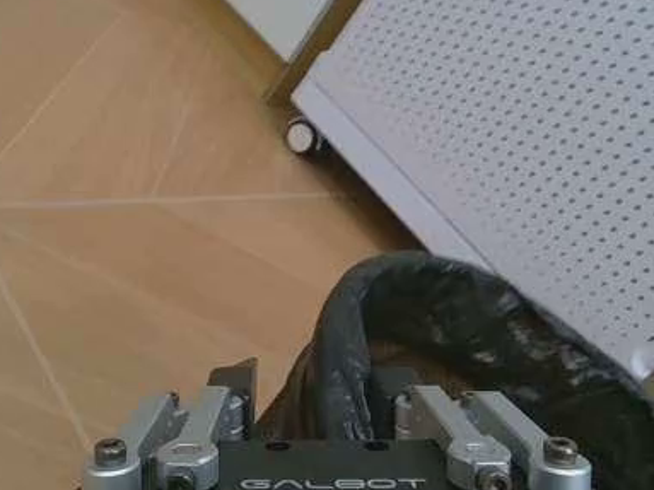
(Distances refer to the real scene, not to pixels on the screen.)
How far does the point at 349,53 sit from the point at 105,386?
635 mm

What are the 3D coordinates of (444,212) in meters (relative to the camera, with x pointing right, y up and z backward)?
(0.157, 0.044, -0.912)

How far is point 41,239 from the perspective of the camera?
1.919 feet

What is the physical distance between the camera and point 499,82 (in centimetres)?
85.6

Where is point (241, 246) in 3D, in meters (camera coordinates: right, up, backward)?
(-0.097, -0.001, -0.756)

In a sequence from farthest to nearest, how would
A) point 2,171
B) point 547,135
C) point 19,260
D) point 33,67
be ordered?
point 547,135, point 33,67, point 2,171, point 19,260

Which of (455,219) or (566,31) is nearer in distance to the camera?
(566,31)

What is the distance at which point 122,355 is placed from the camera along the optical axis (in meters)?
0.545

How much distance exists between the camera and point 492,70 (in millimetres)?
861

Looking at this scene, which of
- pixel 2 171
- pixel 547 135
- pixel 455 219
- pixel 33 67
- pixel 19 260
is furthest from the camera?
pixel 455 219

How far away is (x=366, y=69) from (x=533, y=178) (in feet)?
0.931

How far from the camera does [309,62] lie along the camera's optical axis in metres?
1.057

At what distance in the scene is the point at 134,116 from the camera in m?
0.813

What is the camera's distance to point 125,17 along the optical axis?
981 millimetres

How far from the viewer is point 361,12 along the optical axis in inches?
37.96

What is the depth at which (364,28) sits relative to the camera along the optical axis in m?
0.959

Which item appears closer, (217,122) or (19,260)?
(19,260)

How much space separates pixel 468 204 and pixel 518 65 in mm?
183

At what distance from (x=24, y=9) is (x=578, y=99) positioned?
706 millimetres

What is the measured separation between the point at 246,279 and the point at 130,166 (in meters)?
0.185

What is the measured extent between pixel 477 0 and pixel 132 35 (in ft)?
1.591

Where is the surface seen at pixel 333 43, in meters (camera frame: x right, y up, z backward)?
(0.010, 0.303, -1.003)

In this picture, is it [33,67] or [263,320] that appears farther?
[33,67]
